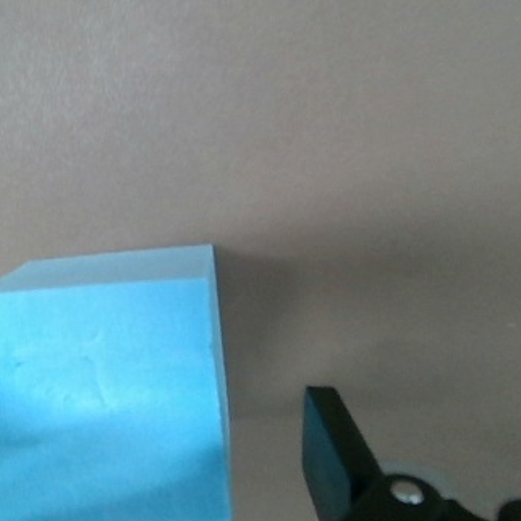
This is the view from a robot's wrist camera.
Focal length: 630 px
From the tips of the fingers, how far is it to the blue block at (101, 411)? 0.7 in
